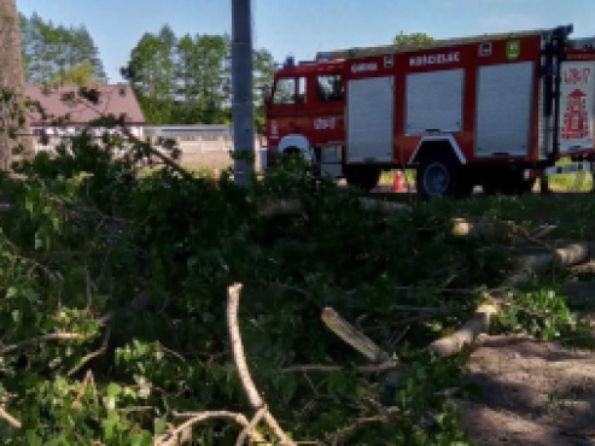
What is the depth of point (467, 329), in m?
5.008
